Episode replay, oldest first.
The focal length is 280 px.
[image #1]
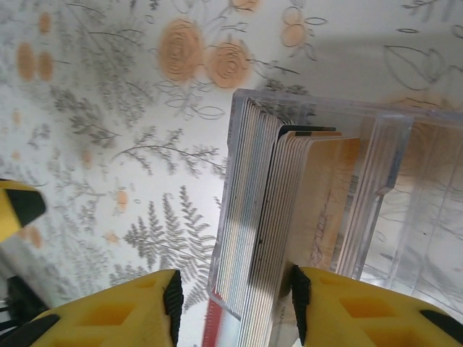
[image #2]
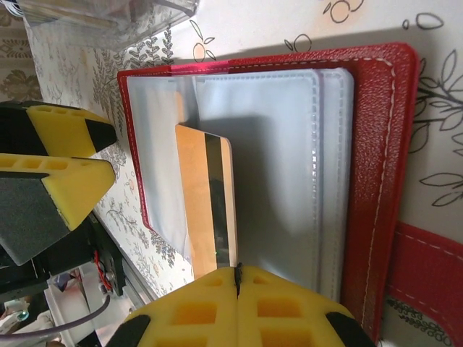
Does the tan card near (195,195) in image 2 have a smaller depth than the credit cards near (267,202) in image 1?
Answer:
no
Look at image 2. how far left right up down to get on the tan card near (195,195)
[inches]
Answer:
left by 0.6 inches, up by 0.7 inches
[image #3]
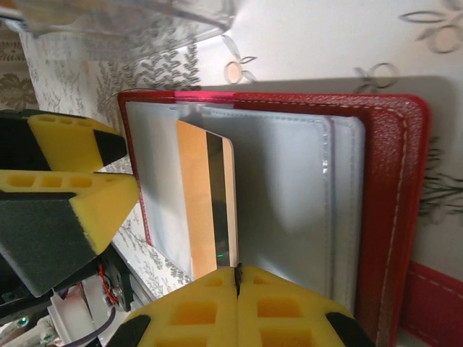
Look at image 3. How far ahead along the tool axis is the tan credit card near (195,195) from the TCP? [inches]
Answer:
approx. 1.2 inches
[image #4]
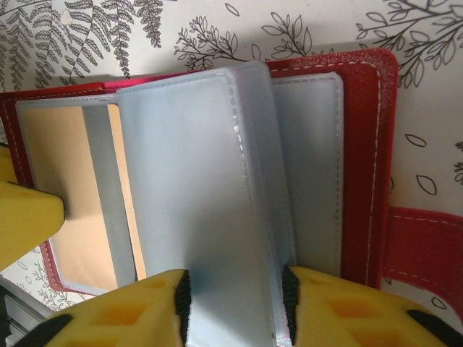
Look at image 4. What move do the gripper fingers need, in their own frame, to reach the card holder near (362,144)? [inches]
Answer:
right by 1.3 inches, up by 1.9 inches, forward by 0.0 inches
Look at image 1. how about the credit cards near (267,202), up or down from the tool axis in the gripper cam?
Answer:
up
